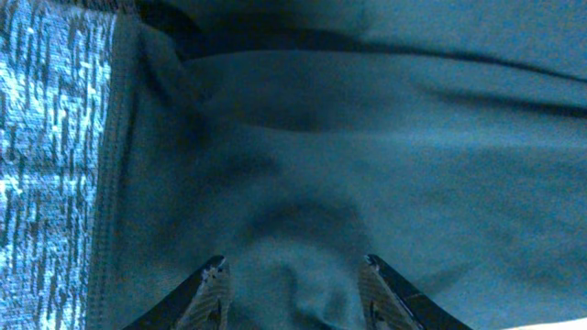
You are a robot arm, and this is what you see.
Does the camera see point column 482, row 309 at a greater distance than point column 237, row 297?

Yep.

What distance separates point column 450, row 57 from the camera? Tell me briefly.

Somewhere near 17.4 cm.

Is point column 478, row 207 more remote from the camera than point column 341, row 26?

Yep.

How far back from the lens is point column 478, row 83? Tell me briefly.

Estimated at 17.8 cm.

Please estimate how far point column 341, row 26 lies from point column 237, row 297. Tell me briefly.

My estimate is 16.5 cm.

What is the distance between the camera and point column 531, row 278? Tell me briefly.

20.2 cm, roughly.

